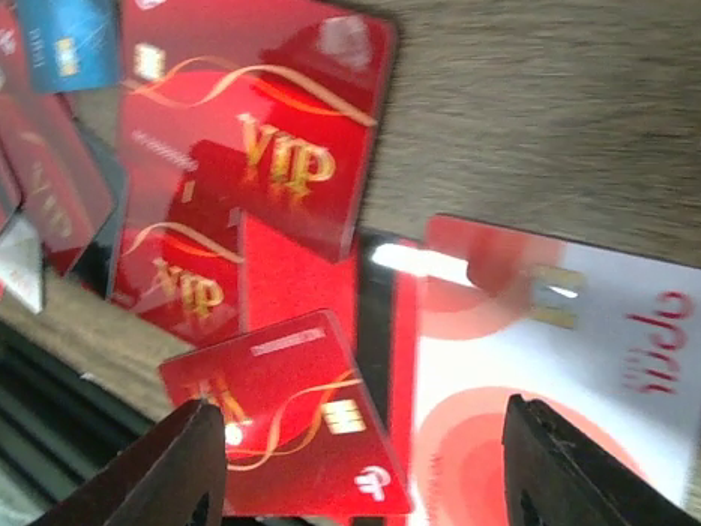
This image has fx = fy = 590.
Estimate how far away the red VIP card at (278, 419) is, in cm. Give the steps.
Real span ≈ 5.4 cm
Edge pixels: (242, 335), (320, 514)
Apparent span = √((320 − 242)² + (514 − 335)²) = 195 px
Distance from the camera = focal length × real span ÷ apparent span = 590 × 5.4 ÷ 195 = 16.3 cm
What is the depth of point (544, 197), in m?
0.104
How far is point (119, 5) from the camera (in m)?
0.164
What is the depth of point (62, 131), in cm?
19.4
